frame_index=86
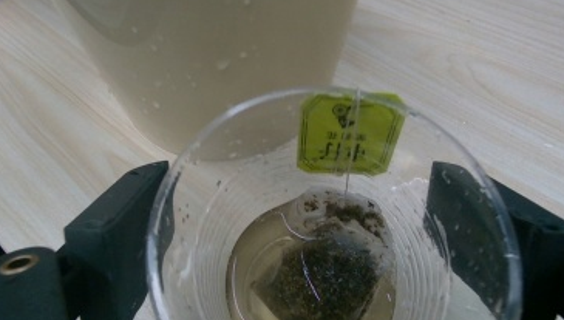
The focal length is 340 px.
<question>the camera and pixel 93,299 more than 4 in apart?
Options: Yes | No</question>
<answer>No</answer>
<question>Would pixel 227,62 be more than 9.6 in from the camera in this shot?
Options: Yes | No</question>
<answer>No</answer>
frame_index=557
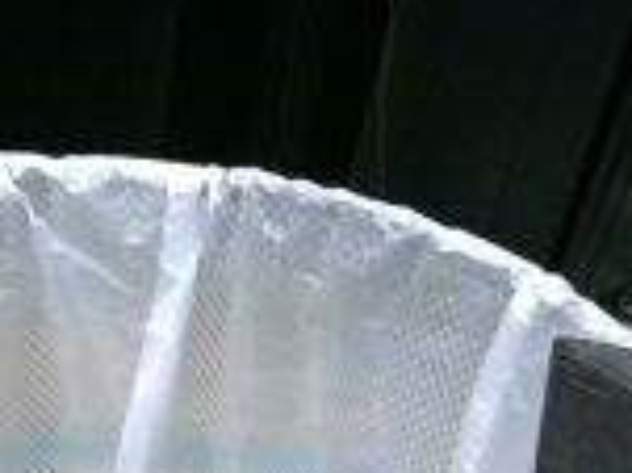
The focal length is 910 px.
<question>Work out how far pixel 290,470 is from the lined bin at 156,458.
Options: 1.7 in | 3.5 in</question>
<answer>1.7 in</answer>
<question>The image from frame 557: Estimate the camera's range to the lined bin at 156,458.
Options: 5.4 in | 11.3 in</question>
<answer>11.3 in</answer>
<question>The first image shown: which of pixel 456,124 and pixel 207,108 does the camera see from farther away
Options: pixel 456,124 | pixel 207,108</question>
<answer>pixel 456,124</answer>
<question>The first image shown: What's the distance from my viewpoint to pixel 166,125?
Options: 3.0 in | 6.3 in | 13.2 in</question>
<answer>6.3 in</answer>
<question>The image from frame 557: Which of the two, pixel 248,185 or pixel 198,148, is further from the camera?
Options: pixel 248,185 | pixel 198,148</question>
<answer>pixel 198,148</answer>
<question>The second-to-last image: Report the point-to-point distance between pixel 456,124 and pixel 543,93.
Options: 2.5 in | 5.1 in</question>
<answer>2.5 in</answer>
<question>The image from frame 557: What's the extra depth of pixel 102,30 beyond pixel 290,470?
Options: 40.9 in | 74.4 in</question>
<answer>40.9 in</answer>
